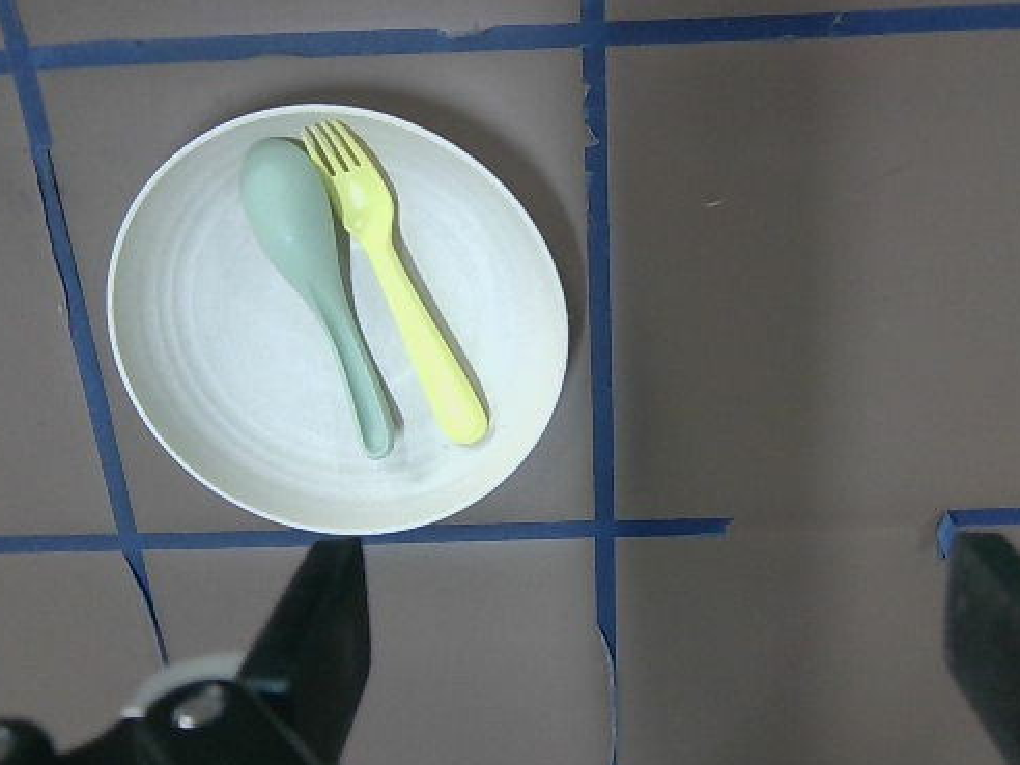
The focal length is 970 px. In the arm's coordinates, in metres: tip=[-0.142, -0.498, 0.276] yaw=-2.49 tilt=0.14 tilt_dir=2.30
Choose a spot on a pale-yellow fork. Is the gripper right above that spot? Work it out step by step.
Pale-yellow fork: at (399, 307)
Where the gripper would land: (617, 192)
Offset right in the image ≈ -0.098 m
Offset up in the image ≈ -0.047 m
Image right, in the arm's axes = (cos(yaw), sin(yaw)) = (cos(-2.49), sin(-2.49)) = (-0.795, -0.606)
Image up, in the arm's axes = (-sin(yaw), cos(yaw)) = (0.606, -0.795)
Move = offset right * image right + offset up * image up = -0.098 * (-0.795, -0.606) + (-0.047) * (0.606, -0.795) = (0.049, 0.097) m
New position = tip + move = (-0.142, -0.498) + (0.049, 0.097) = (-0.093, -0.401) m
Distance to move = sqrt(0.049^2 + 0.097^2) = 0.109 m
Lined up (within 0.02 m)? 0.109 >= 0.02, so no
